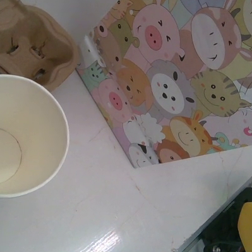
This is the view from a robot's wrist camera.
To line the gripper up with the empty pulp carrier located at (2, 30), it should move 12.9cm left and 4.6cm up.
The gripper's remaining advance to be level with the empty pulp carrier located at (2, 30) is 23.7cm.
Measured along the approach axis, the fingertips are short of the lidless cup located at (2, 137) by 16.5cm.
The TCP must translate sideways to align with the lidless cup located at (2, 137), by 11.9cm left.
